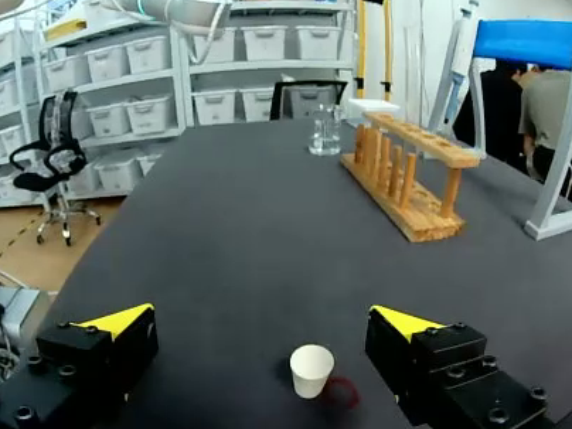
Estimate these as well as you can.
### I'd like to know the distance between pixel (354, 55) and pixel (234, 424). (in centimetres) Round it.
209 centimetres

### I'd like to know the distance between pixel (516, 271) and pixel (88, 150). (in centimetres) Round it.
277 centimetres

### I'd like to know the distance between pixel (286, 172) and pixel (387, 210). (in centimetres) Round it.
18 centimetres

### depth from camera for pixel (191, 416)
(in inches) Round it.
5 inches

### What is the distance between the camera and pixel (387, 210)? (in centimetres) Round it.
32 centimetres

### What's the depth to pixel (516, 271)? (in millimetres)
215 millimetres

